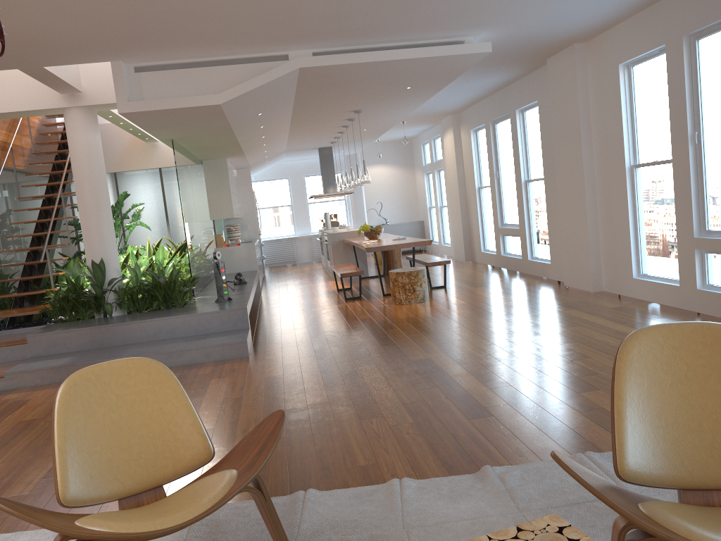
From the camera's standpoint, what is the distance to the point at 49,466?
3.46 m

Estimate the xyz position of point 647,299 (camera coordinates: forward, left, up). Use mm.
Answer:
(6153, -2827, -281)

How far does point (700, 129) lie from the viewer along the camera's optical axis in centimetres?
519

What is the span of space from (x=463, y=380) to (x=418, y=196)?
449 inches

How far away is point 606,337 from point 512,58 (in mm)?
3685

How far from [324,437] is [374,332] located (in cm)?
269

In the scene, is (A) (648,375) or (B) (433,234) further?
(B) (433,234)

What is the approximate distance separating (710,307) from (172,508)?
4832 millimetres

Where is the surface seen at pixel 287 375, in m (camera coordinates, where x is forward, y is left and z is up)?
(4.83, 0.56, -0.81)

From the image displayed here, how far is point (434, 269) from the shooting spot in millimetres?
10963

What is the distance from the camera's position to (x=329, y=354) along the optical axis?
5383 millimetres

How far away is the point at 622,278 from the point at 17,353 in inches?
240

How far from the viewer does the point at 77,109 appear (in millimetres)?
6441

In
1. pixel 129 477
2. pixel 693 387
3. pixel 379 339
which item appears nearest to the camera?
pixel 693 387

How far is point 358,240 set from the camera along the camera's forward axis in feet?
32.5

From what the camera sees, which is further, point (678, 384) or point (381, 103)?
point (381, 103)

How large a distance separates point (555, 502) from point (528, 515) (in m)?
0.13

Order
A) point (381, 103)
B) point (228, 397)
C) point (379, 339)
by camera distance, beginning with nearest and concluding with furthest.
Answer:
point (228, 397) < point (379, 339) < point (381, 103)

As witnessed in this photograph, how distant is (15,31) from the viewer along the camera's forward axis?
4355 mm

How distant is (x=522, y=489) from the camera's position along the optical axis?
8.33 feet

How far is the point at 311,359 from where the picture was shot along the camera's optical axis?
5.28m

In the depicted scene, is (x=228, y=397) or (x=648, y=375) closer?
(x=648, y=375)

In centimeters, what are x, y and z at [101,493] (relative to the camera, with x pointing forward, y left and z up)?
(221, 92, -79)
